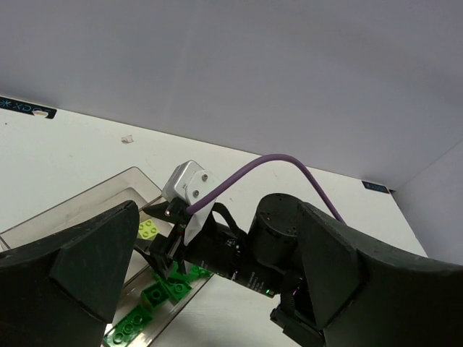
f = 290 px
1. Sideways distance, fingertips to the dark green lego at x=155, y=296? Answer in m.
0.103 metres left
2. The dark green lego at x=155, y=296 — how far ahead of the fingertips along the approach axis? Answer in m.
approx. 0.048 metres
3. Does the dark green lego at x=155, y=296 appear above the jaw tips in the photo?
no
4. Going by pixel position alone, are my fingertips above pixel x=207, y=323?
yes
